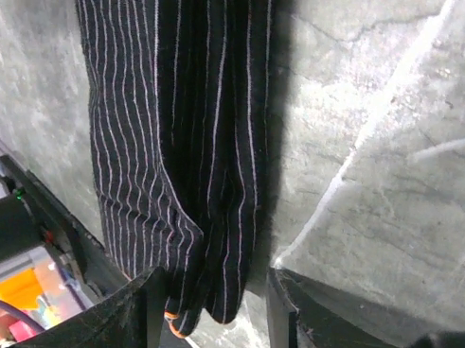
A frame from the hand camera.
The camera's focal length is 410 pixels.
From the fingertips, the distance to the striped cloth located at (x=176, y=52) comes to eight centimetres.
